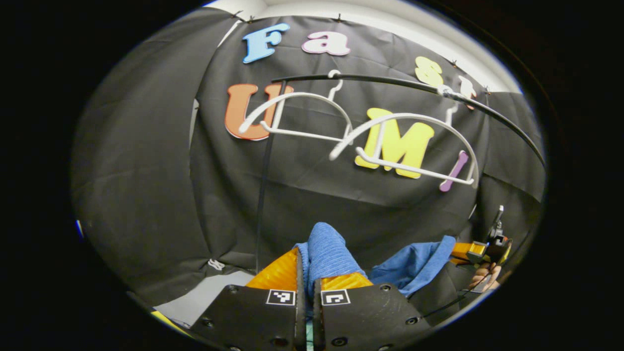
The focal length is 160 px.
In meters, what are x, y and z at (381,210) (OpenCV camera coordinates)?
(0.323, 0.182, 0.673)

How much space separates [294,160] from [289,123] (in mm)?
169

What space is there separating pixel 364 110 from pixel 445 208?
2.349 ft

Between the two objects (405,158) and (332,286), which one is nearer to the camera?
(332,286)

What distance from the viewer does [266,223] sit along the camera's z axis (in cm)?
73.9

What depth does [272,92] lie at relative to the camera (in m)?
0.536

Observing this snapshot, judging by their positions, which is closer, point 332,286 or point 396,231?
point 332,286

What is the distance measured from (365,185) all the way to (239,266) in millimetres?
972

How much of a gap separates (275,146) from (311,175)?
0.197 m

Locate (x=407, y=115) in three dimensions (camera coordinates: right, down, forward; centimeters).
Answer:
(12.6, -9.0, 16.8)

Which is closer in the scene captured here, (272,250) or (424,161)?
(424,161)

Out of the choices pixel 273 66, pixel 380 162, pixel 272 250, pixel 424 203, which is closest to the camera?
pixel 380 162

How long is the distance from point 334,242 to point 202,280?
1.133 m

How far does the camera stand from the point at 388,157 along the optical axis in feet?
1.950

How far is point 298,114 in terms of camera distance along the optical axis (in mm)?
576

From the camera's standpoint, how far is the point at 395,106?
54.8cm

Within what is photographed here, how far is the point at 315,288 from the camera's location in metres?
0.066

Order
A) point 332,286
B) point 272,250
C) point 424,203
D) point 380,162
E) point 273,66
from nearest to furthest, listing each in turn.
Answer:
point 332,286 → point 380,162 → point 273,66 → point 424,203 → point 272,250

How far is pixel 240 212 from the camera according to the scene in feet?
2.460

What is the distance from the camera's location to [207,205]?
0.708 metres

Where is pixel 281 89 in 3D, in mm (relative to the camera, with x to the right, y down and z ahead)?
(-84, -270, 376)

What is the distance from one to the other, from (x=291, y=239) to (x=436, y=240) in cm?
85.8

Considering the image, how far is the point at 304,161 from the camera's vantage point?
2.075 ft
